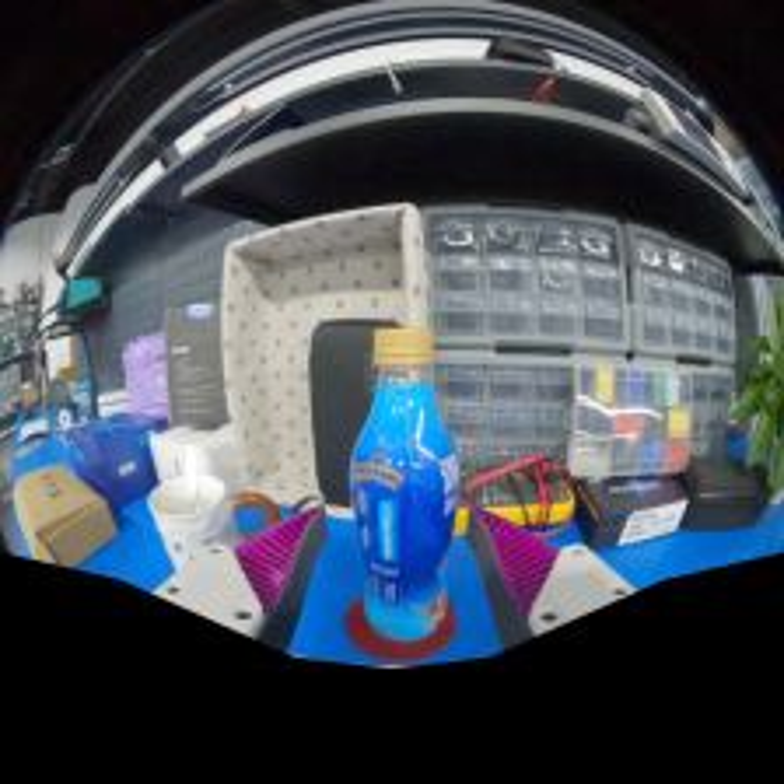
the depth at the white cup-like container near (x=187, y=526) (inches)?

7.1in

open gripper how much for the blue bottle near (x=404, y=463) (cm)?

5.4cm

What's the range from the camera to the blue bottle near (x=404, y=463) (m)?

0.141m

